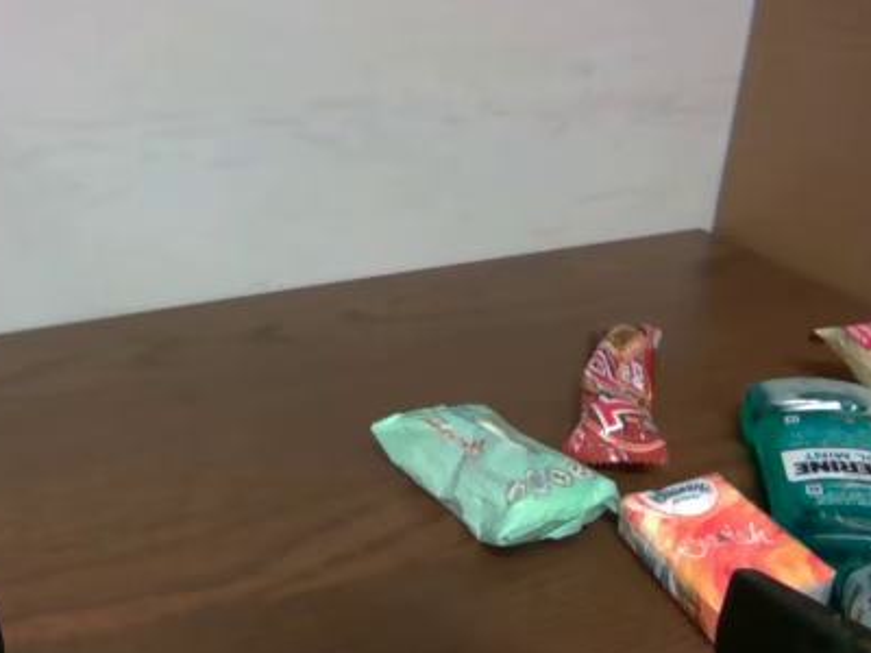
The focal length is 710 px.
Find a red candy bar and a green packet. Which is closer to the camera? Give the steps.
Red candy bar: at (617, 438), depth ≈ 37.1 cm
Green packet: at (519, 490), depth ≈ 32.3 cm
Compare the depths: 32.3 < 37.1
Closer: green packet
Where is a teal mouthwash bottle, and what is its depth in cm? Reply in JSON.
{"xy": [828, 432], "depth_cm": 34.6}
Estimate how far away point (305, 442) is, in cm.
41.7
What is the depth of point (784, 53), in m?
0.569
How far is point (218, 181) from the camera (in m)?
0.546
